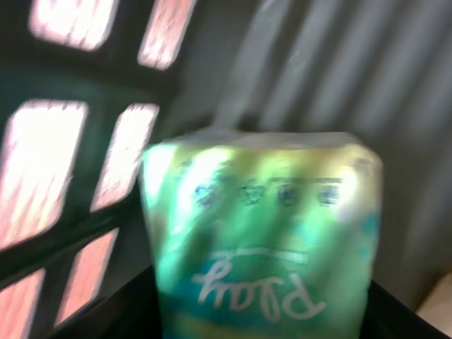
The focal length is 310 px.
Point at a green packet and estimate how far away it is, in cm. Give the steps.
Position in the image: (261, 199)
Edge pixels: (149, 233), (377, 237)
Span in pixels = sqrt((377 - 149)^2 + (237 - 233)^2) = 228 px
True span: about 5.0 cm
Depth = focal length * true span / span in pixels = 310 * 5.0 / 228 = 6.8 cm
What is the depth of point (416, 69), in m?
0.081
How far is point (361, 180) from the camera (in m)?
0.061
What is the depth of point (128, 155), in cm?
7.0
